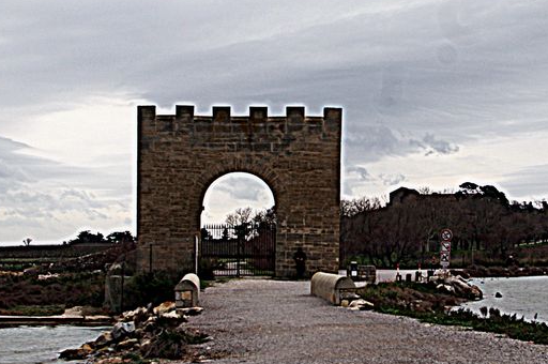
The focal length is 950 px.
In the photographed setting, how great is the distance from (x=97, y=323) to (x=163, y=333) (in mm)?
9853

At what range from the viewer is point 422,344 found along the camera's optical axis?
12.3 m

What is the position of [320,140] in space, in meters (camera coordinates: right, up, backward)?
(1.40, 1.23, -28.53)

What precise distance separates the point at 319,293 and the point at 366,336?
820cm

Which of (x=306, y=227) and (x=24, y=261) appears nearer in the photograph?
(x=306, y=227)

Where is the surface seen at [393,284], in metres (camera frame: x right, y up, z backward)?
(3.01, -2.58, -23.75)

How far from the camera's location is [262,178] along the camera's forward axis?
28.8 metres

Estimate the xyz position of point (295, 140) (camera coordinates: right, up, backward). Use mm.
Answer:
(665, 1230, -28515)

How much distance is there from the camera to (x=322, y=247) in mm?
28376

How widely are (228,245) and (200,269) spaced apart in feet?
9.77

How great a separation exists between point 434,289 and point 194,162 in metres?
8.18

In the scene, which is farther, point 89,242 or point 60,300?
point 89,242

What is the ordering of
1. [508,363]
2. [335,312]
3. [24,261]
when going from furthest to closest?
[24,261], [335,312], [508,363]

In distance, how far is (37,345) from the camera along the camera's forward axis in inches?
707

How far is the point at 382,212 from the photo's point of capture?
64.0m

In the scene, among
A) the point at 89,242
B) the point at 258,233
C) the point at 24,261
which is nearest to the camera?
the point at 258,233

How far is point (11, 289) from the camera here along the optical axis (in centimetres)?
2944

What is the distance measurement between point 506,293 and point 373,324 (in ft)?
62.9

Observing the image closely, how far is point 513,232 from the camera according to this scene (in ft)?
233

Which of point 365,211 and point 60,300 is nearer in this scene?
point 60,300

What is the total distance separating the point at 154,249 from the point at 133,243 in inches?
585

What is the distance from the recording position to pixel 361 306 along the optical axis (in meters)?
18.5

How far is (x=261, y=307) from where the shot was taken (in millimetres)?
18109
